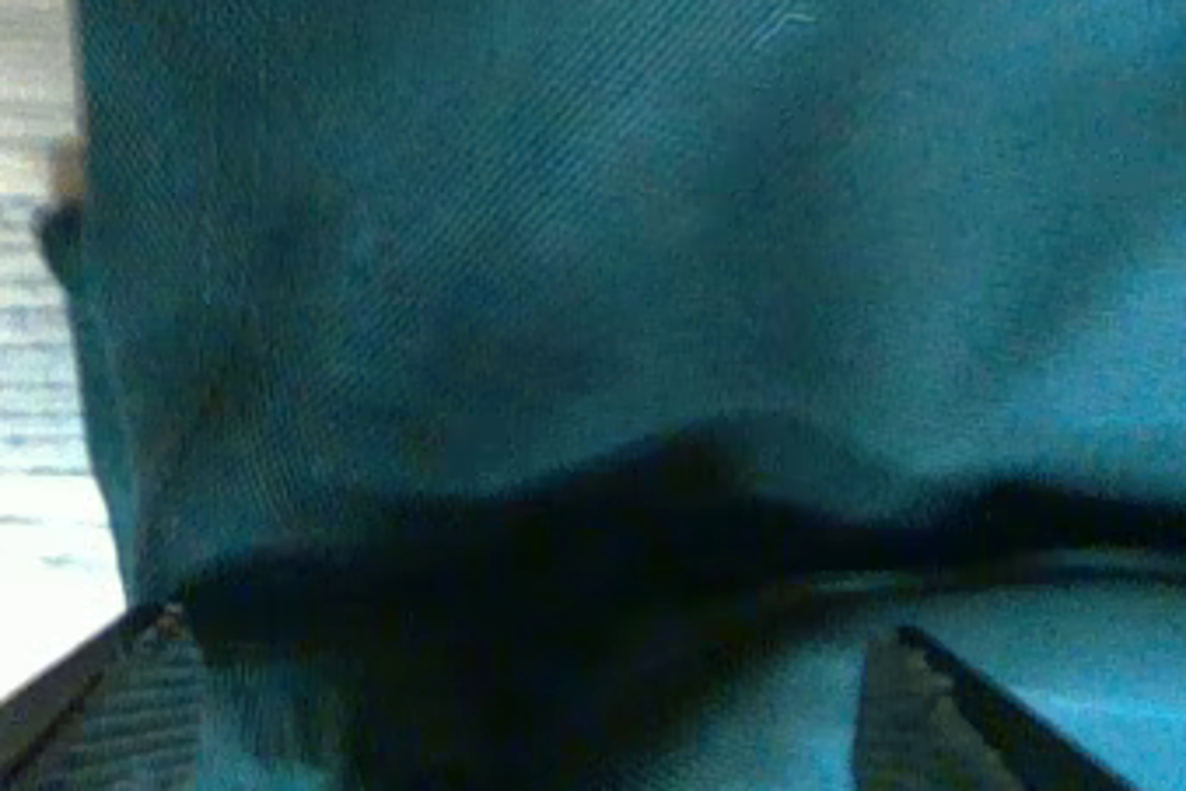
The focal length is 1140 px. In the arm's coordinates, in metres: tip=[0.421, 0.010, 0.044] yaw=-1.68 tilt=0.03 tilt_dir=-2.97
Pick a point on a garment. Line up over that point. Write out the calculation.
Garment: at (736, 225)
Where the gripper would land: (526, 381)
Offset right in the picture ~ 0.023 m
Offset up in the picture ~ 0.020 m
Picture right, in the arm's axes = (cos(yaw), sin(yaw)) = (cos(-1.68), sin(-1.68)) = (-0.109, -0.994)
Picture up, in the arm's axes = (-sin(yaw), cos(yaw)) = (0.994, -0.109)
Move = offset right * picture right + offset up * picture up = 0.023 * (-0.109, -0.994) + 0.020 * (0.994, -0.109) = (0.017, -0.025) m
Target = tip + move = (0.421, 0.010) + (0.017, -0.025) = (0.438, -0.015) m
Distance to move = sqrt(0.017**2 + (-0.025)**2) = 0.030 m
Lined up before the move (within 0.02 m)? 0.030 >= 0.02, so no
